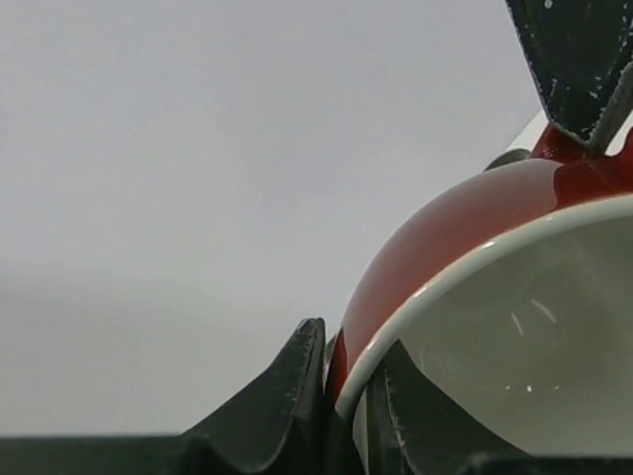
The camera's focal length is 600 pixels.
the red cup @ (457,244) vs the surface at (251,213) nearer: the red cup @ (457,244)
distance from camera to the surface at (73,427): 652 millimeters
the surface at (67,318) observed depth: 593 millimeters
